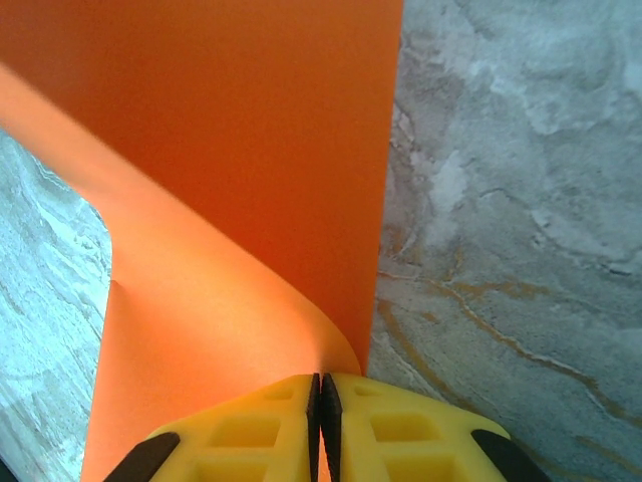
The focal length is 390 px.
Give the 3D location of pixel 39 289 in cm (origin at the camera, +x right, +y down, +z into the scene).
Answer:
(-13.2, 2.3, 18.2)

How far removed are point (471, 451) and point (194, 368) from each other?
3.47 inches

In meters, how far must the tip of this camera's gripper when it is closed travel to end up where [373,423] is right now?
0.025

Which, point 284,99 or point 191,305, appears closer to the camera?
point 284,99

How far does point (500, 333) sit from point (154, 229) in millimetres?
89

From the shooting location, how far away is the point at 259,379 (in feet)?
0.343

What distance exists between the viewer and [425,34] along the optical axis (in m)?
0.062

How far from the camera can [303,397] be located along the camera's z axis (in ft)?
0.246

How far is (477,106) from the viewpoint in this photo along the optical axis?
0.060 metres

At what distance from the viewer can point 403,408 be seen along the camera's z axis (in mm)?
70

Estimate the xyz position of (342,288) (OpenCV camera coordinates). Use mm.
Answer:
(4, 10, 81)

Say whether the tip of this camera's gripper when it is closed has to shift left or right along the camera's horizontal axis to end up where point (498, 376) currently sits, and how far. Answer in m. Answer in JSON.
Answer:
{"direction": "right", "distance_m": 0.030}

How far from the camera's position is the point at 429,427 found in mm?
65

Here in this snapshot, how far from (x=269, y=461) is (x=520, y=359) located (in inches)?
1.74

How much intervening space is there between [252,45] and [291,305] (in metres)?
0.055

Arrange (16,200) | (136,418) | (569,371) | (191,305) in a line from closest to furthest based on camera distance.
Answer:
(569,371), (191,305), (136,418), (16,200)

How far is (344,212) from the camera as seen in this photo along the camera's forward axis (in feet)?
0.249

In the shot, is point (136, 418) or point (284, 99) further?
point (136, 418)

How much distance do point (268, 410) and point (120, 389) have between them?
0.342ft

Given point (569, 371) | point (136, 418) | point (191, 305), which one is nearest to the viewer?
point (569, 371)

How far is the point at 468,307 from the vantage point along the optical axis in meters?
0.069

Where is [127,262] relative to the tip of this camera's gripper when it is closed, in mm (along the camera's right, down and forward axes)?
(-64, -29, 32)

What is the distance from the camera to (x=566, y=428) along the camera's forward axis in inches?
2.56

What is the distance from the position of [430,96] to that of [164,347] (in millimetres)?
109

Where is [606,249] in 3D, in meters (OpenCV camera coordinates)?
(0.041, 0.001, 0.056)

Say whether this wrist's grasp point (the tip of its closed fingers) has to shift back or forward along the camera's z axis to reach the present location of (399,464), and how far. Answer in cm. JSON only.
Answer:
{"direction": "back", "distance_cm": 3.6}
